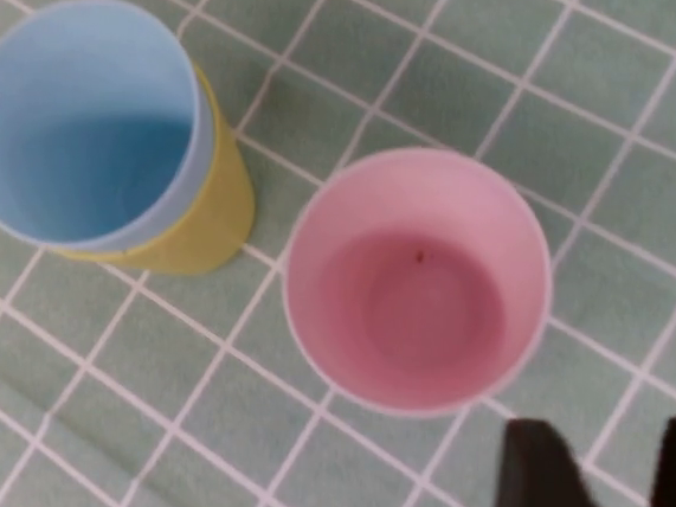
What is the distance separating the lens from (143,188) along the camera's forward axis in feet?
0.99

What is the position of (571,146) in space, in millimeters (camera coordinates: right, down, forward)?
(96, -44, 301)

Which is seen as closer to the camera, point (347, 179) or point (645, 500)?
point (347, 179)

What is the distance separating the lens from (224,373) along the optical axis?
29.9 cm

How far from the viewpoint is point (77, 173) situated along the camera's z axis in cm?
27.9

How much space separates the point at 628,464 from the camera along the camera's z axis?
275mm

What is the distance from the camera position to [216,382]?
0.30m

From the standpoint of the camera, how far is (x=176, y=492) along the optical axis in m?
0.29

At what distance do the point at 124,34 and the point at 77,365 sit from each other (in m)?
0.15

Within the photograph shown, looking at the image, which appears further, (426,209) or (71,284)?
(71,284)

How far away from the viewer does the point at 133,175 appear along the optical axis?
300 mm

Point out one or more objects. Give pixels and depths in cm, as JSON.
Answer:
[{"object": "yellow cup", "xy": [211, 215], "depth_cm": 24.6}, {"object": "blue cup", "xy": [78, 120], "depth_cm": 27.0}]

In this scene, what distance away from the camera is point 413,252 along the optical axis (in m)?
0.29

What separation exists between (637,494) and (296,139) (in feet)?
0.65

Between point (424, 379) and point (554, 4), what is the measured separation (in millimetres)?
171

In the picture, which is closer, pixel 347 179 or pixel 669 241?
pixel 347 179

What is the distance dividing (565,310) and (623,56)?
0.11 m

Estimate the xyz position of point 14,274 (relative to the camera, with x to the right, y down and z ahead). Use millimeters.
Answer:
(-146, 9, 322)
